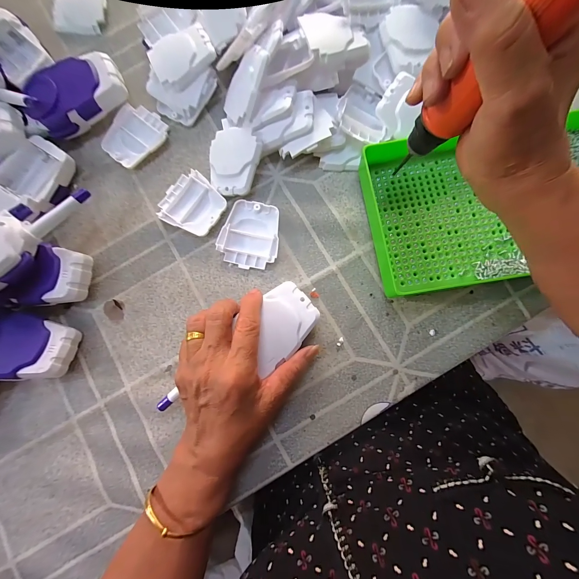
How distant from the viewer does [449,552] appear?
0.151 m

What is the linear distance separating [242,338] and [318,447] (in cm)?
13.6

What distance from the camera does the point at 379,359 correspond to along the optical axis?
0.267 metres

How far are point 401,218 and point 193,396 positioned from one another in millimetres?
251

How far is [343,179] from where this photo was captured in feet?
0.960

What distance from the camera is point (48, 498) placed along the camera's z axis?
258 mm

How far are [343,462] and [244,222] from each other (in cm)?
25.6

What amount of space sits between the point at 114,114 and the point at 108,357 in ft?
0.854

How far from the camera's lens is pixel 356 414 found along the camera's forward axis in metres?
0.262

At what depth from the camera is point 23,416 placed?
27.4cm

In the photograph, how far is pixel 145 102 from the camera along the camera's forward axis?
0.984 ft

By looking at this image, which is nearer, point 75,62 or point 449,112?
point 449,112

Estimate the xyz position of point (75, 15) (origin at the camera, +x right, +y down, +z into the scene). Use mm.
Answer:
(-235, -302, 300)

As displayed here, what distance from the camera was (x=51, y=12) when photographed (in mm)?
310

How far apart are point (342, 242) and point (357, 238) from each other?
0.016m

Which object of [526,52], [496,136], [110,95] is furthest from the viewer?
[110,95]

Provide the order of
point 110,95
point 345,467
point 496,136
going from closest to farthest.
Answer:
point 496,136 < point 345,467 < point 110,95

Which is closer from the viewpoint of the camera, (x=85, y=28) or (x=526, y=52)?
(x=526, y=52)

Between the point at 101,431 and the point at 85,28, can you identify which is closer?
the point at 101,431

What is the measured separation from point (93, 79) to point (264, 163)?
18.6 cm

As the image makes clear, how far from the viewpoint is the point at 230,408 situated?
0.679ft

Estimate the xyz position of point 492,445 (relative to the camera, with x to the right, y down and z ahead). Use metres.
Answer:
(0.196, 0.150, 0.262)

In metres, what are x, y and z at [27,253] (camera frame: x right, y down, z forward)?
(-0.230, -0.031, 0.239)
